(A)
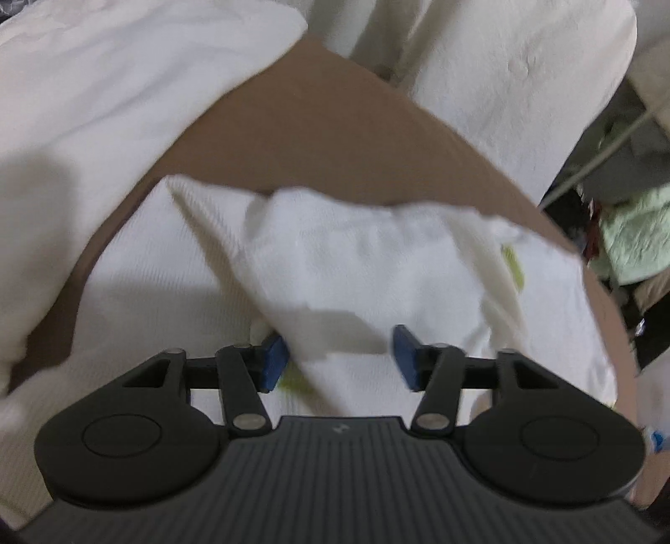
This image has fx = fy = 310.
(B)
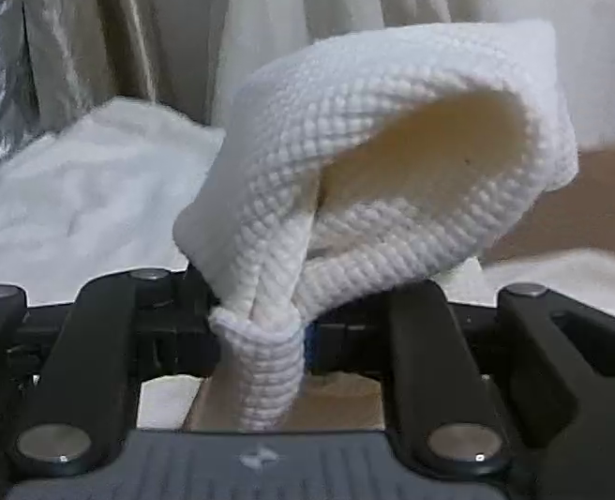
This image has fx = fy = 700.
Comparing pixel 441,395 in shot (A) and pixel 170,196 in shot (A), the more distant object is pixel 170,196 in shot (A).
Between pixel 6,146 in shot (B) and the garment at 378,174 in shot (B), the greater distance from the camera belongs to pixel 6,146 in shot (B).
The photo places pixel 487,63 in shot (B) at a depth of 0.093 metres.
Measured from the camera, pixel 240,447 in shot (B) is 0.071 metres away.
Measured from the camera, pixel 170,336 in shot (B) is 0.100 metres away.
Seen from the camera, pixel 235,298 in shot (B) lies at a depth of 0.103 metres.
